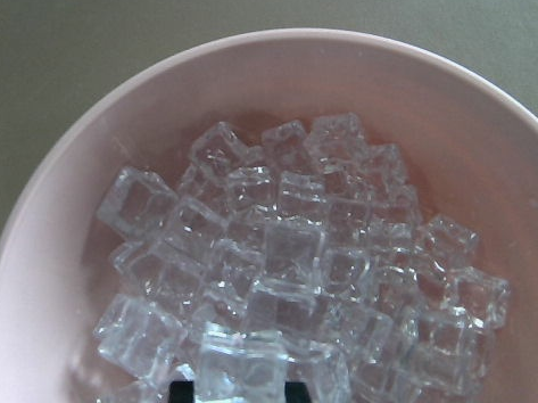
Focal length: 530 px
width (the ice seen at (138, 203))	2.6cm
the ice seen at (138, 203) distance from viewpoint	22.0cm
